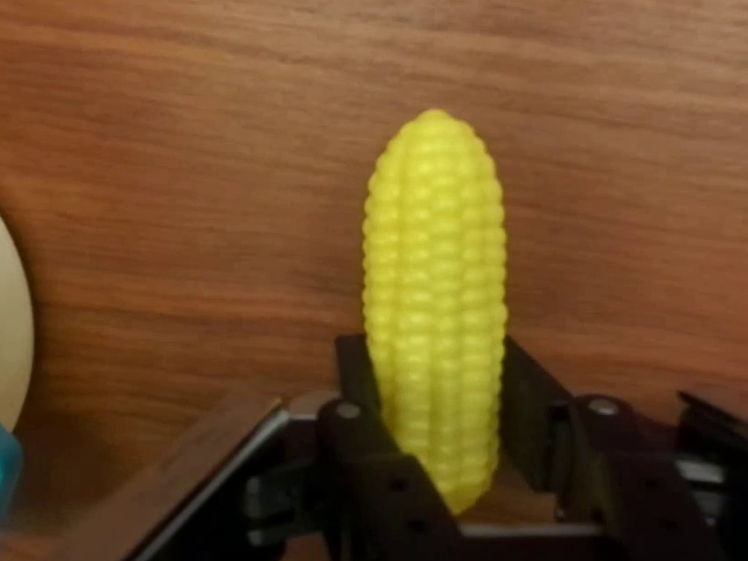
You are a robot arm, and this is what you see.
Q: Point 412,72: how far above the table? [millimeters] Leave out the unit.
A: 0
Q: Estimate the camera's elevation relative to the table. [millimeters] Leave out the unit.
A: 183
